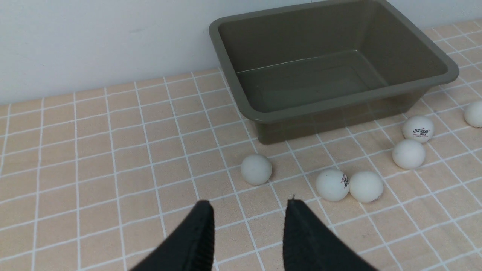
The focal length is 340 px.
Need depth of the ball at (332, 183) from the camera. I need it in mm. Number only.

405

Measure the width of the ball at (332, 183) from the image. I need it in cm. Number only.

3.9

